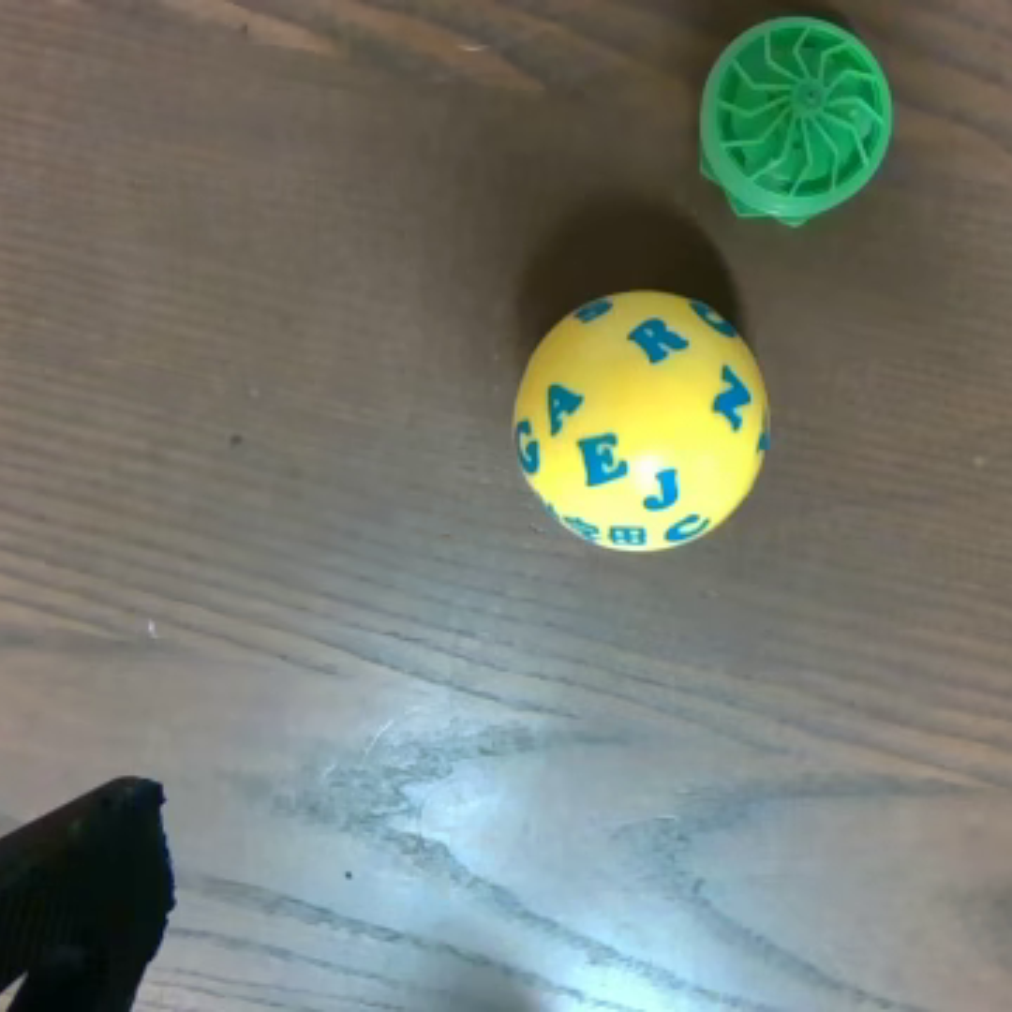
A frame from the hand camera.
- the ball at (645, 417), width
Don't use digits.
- six centimetres
